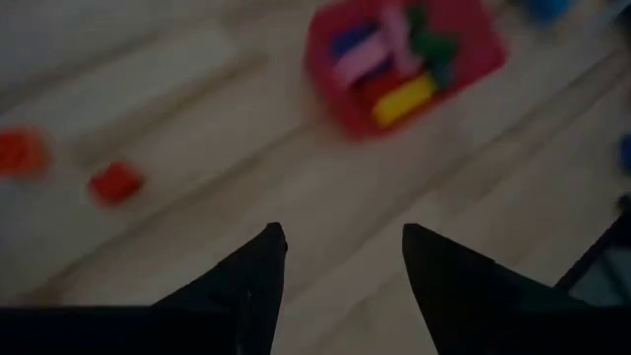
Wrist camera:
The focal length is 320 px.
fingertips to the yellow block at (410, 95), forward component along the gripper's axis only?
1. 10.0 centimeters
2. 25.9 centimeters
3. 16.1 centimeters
2. 25.9 centimeters
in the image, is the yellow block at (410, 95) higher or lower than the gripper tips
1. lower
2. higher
2. higher
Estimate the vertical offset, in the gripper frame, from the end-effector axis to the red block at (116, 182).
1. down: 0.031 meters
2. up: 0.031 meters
1. down: 0.031 meters
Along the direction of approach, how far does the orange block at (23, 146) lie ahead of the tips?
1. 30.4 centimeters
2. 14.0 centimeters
2. 14.0 centimeters
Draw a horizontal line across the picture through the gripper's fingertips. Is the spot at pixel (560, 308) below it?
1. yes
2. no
1. yes
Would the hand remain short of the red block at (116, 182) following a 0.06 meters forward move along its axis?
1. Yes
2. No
1. Yes
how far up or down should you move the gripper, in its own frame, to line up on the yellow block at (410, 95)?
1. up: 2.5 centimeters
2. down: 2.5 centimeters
1. up: 2.5 centimeters
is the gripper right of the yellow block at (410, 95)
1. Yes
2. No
2. No
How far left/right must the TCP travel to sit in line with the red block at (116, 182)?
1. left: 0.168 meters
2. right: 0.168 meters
1. left: 0.168 meters
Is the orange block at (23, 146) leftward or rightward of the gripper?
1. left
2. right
1. left
